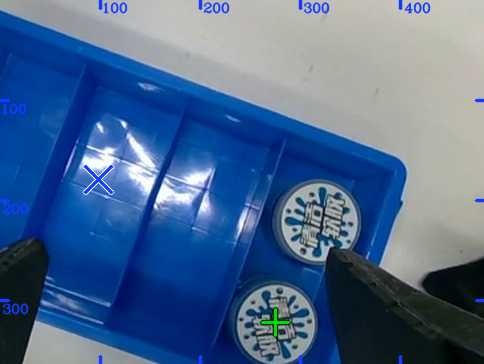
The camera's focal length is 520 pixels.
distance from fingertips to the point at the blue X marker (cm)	31.3
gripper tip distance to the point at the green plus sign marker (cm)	25.2
